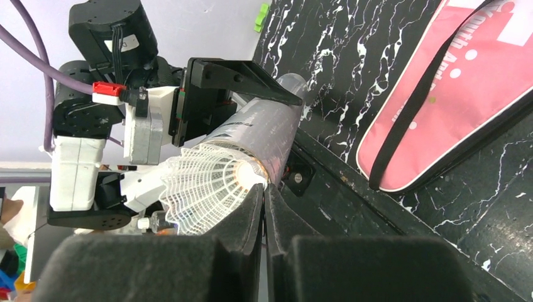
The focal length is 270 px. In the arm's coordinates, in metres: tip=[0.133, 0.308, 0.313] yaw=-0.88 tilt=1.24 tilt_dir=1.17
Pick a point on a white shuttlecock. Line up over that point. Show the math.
White shuttlecock: pixel (205, 182)
Going straight down, the gripper lands at: (464, 191)
Offset right in the image ~ -0.049 m
Offset up in the image ~ 0.005 m
Image right, in the arm's axes = (cos(yaw), sin(yaw)) = (cos(-0.88), sin(-0.88)) = (0.637, -0.771)
Image up, in the arm's axes = (-sin(yaw), cos(yaw)) = (0.771, 0.637)
Move = offset right * image right + offset up * image up = -0.049 * (0.637, -0.771) + 0.005 * (0.771, 0.637) = (-0.027, 0.041) m
Goal = tip + move = (0.133, 0.308) + (-0.027, 0.041) = (0.106, 0.349) m
Length of the move = sqrt((-0.027)**2 + 0.041**2) = 0.049 m
Already lined up (within 0.02 m)? 0.049 >= 0.02, so no
